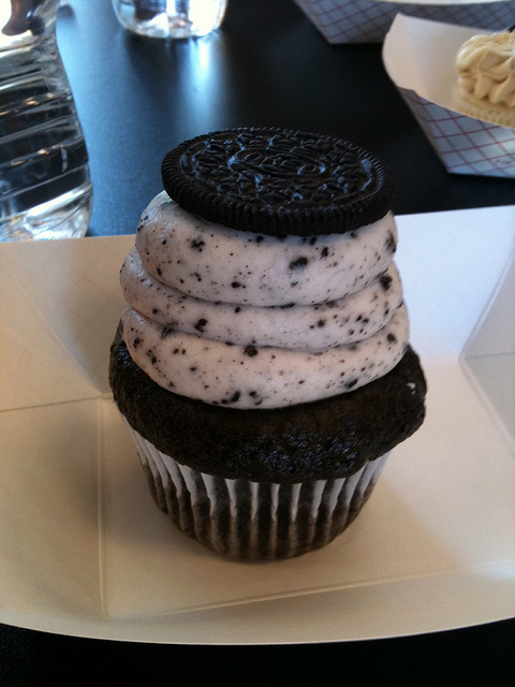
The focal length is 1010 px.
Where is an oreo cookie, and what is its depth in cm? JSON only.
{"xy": [279, 181], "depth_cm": 20.1}
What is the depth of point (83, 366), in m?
0.27
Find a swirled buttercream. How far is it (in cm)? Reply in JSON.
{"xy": [260, 309], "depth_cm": 20.0}
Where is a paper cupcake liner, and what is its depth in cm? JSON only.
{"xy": [255, 506], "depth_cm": 22.0}
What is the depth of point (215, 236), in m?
0.20
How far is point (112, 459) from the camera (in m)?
0.26
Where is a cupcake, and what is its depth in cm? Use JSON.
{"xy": [264, 340], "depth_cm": 20.0}
